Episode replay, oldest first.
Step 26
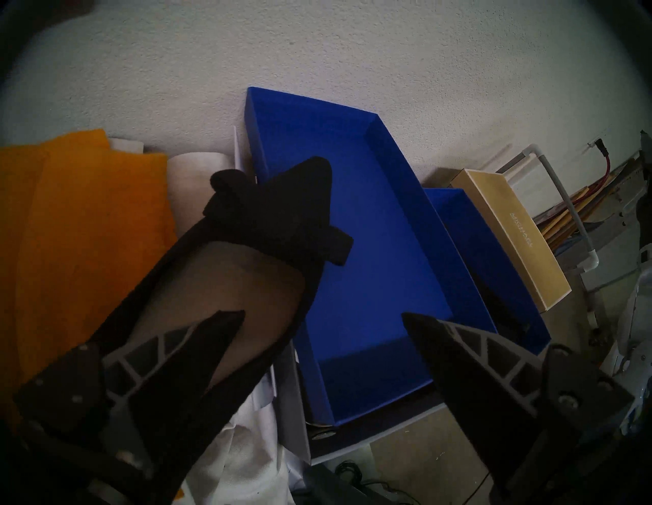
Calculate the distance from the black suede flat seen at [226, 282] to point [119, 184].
I get 124 millimeters.
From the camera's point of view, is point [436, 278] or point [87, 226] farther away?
It would be point [436, 278].
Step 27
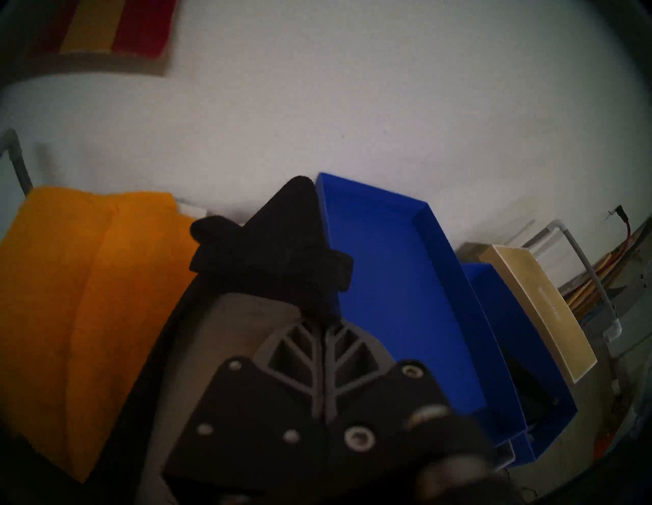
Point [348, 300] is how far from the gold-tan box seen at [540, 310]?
Straight line: 376 millimeters.
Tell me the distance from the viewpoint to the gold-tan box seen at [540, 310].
Roughly 368 millimeters.
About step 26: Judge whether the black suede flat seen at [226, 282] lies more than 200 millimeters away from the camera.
nope
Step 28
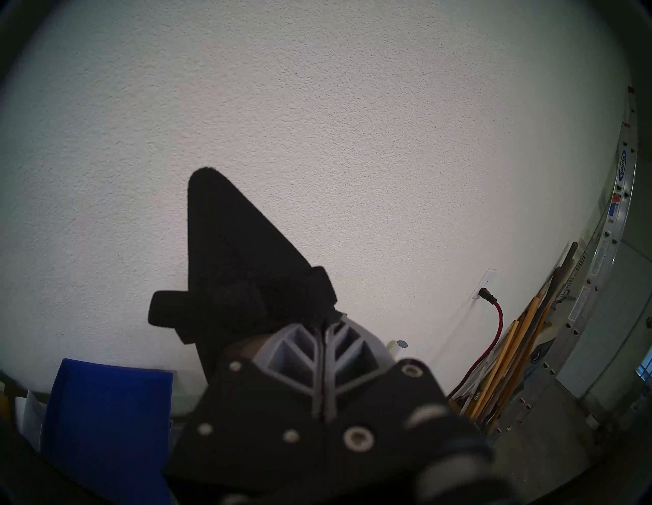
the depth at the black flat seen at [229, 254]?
Maybe 127 millimeters.
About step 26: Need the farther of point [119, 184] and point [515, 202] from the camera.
That's point [515, 202].
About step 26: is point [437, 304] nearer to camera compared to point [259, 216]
nope
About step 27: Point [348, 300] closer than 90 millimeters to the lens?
nope
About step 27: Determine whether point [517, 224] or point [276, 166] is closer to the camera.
The closer one is point [276, 166].
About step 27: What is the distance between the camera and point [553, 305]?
394 millimeters from the camera.
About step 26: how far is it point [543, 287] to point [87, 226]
557 millimeters
